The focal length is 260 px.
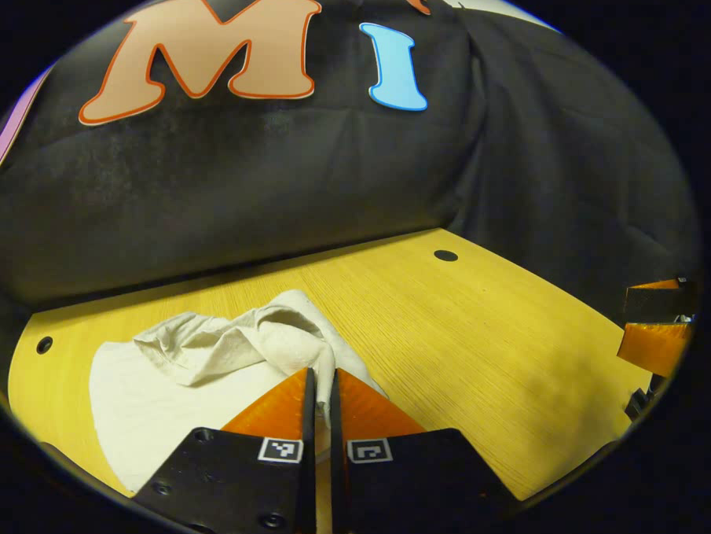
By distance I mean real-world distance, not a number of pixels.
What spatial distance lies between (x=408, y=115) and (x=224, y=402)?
53.7cm

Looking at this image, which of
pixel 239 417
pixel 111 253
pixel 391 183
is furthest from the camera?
pixel 391 183

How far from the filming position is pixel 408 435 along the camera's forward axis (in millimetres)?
66

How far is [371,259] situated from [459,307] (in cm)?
18.7

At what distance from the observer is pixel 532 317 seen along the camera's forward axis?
31.7cm

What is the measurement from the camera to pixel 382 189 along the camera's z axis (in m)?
0.438

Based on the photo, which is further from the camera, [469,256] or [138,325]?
[469,256]

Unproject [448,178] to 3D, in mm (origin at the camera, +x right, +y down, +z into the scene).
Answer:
(224, -233, 529)

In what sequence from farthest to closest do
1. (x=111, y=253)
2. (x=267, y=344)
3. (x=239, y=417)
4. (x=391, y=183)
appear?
(x=391, y=183) > (x=111, y=253) > (x=267, y=344) > (x=239, y=417)

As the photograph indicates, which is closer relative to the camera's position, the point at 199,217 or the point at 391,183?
the point at 199,217

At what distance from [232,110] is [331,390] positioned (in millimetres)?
349

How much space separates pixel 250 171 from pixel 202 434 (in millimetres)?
335

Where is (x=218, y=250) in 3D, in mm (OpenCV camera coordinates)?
(-205, -29, 338)

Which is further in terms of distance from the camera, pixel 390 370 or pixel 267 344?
pixel 390 370

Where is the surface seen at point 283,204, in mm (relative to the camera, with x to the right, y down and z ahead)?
(-106, -106, 354)

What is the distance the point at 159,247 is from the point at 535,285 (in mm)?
648

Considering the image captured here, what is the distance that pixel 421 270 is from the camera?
0.429 metres

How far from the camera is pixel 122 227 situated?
22.7 centimetres

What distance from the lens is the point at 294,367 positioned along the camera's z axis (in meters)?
0.142

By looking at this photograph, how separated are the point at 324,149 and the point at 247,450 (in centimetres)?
38.8

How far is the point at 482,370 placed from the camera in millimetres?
237

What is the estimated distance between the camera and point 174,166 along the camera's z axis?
231 mm

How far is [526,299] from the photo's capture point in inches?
14.14
